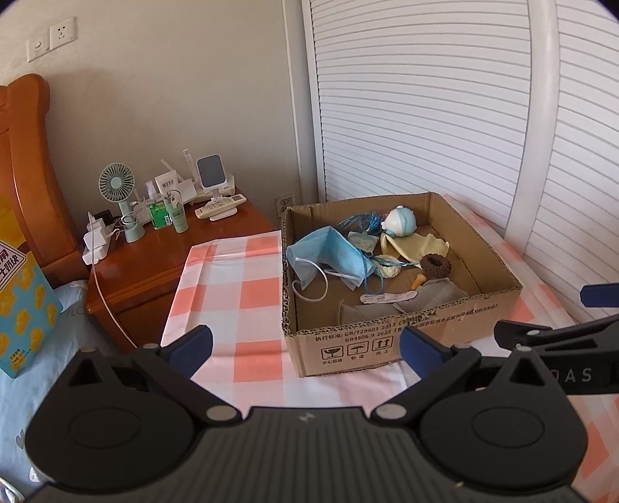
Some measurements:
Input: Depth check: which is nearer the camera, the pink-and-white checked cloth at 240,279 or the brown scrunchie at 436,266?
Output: brown scrunchie
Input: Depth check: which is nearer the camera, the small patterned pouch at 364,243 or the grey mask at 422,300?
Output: grey mask
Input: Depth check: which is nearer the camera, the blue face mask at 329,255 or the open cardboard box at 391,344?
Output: open cardboard box
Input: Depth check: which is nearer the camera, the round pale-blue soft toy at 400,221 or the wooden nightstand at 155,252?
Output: round pale-blue soft toy
